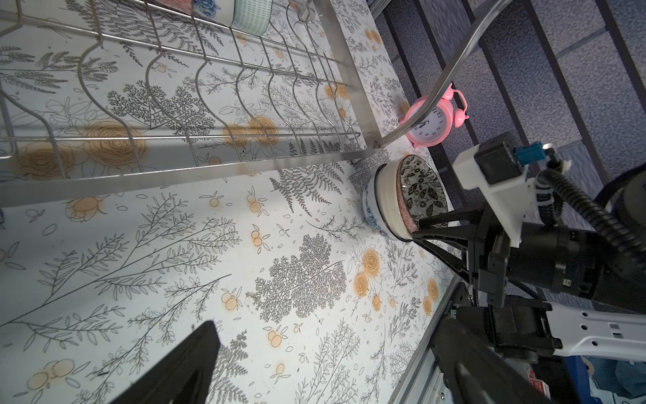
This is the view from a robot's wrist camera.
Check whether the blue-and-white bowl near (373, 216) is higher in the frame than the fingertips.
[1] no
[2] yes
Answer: [2] yes
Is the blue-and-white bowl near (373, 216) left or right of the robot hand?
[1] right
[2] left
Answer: [1] right
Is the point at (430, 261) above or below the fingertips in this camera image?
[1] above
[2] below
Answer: [1] above
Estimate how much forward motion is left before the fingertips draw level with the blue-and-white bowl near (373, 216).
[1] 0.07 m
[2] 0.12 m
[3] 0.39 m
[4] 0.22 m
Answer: [4] 0.22 m
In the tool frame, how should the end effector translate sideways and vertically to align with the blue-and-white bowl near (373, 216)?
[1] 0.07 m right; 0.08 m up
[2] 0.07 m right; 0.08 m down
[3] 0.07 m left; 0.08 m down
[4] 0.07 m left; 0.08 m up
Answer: [2] 0.07 m right; 0.08 m down
